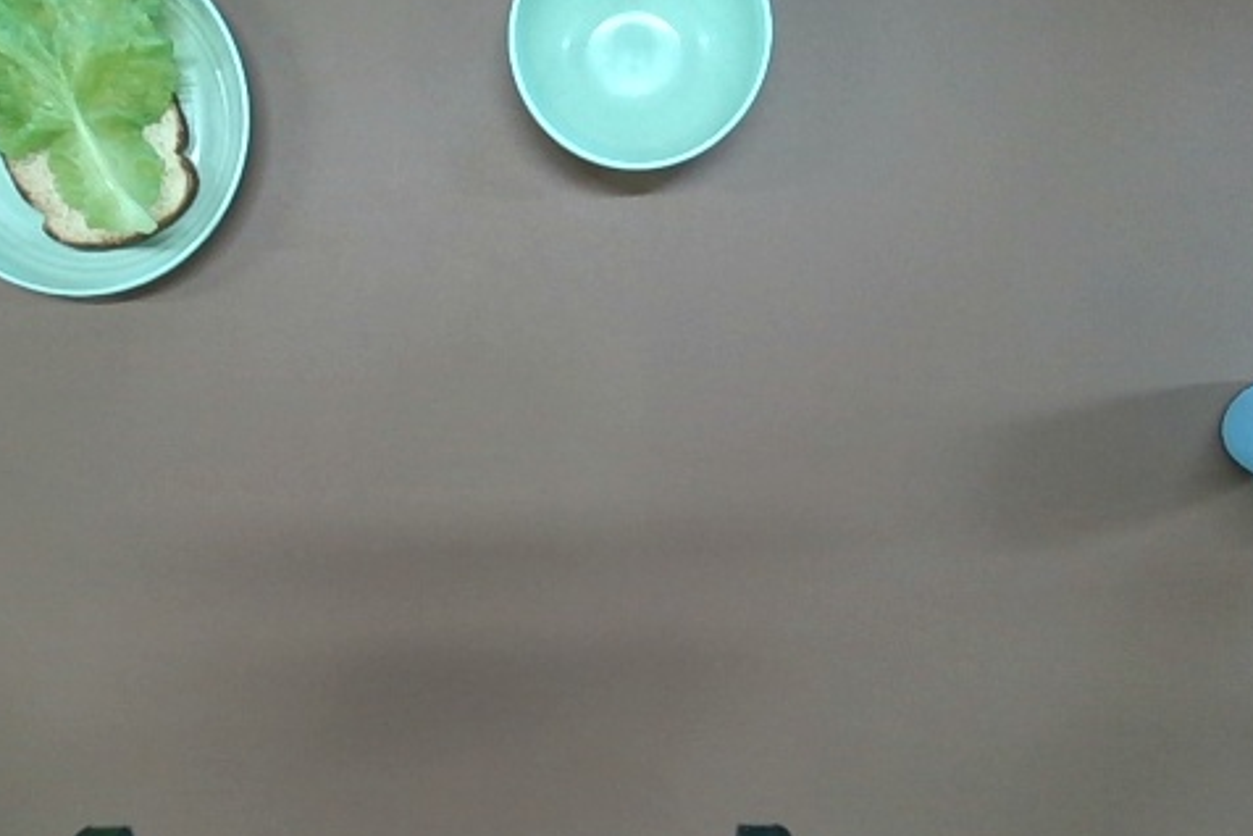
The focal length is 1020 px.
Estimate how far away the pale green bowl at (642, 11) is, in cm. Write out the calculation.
Physical size ≈ 13.6 cm
Edges: (510, 34), (773, 34)
Apparent size = 773 - 510 = 263 px
Depth = focal length * physical size / apparent size = 1020 * 13.6 / 263 = 52.7 cm
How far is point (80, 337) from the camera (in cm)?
60.1
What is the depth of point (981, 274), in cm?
58.7
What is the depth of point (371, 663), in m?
0.626
